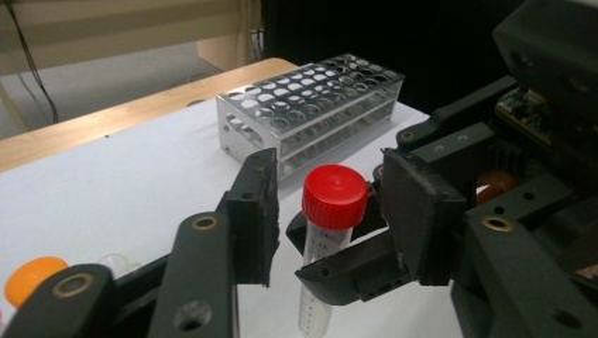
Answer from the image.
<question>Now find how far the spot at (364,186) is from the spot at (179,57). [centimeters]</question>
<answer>That's roughly 251.8 cm.</answer>
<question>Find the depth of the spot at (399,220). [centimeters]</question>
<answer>Depth: 10.2 cm.</answer>
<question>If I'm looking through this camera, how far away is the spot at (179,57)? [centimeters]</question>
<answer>228.8 cm from the camera.</answer>
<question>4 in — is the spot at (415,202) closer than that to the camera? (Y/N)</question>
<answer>Y</answer>
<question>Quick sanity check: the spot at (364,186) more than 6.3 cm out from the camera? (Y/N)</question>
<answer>Y</answer>
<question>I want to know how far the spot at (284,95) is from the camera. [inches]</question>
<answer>The spot at (284,95) sits about 13.8 in away.</answer>
